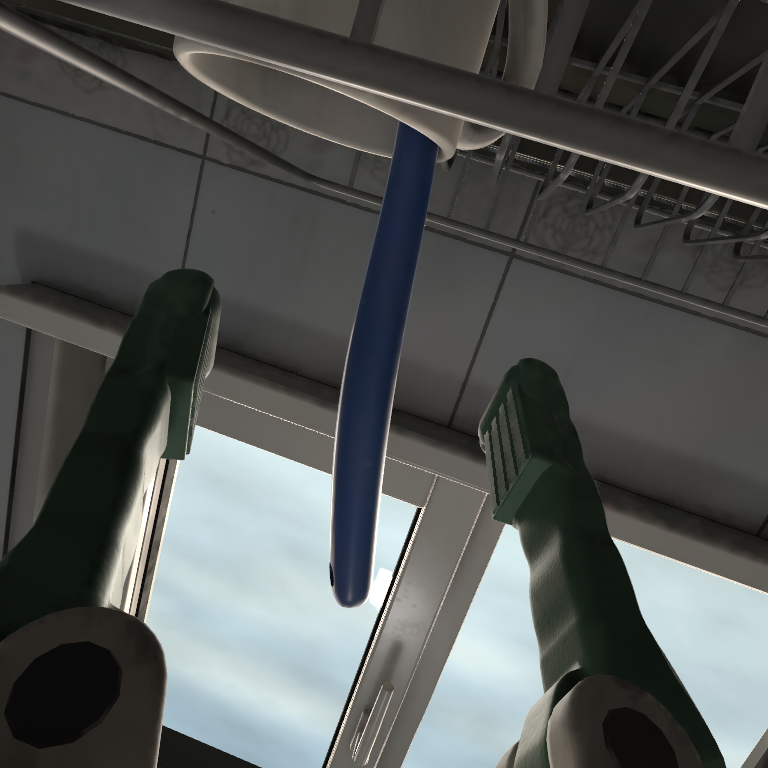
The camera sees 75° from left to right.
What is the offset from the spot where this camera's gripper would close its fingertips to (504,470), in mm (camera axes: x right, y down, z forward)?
(35, 25, -17)

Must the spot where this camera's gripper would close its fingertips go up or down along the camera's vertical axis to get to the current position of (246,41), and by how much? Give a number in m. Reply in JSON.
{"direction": "up", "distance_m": 0.050}

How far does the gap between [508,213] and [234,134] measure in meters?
0.257

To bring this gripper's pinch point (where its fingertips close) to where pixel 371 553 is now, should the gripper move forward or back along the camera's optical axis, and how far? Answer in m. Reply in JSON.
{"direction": "forward", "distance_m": 0.032}

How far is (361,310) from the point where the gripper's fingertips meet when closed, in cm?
2.5

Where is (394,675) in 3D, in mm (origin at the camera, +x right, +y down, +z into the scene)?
(14, 380, 653)

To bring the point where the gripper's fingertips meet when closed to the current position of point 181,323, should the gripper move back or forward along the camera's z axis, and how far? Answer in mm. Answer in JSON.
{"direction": "back", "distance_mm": 29}

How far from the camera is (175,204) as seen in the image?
1.588 ft

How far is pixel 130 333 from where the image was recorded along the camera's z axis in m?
0.100

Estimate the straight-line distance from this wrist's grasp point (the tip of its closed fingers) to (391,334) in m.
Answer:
0.019

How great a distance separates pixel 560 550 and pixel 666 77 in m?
0.354

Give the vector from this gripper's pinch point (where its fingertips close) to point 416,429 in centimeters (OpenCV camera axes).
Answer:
(3.6, 4.7, 32.4)

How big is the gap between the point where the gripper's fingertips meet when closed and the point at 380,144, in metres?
0.088

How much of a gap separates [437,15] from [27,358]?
61.1 centimetres

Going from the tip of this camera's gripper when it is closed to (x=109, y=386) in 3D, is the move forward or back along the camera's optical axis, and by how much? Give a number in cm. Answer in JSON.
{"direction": "back", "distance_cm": 4.9}

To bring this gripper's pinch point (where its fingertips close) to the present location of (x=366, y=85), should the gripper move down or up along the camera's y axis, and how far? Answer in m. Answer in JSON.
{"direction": "up", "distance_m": 0.042}

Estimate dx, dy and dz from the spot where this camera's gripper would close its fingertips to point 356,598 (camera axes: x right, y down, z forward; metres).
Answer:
(-0.003, 0.078, 0.034)

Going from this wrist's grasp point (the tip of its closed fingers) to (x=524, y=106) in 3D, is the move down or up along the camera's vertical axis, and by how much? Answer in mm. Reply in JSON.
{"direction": "up", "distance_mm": 37}

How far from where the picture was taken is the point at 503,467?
4.70 inches

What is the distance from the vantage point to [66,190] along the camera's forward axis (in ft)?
1.639
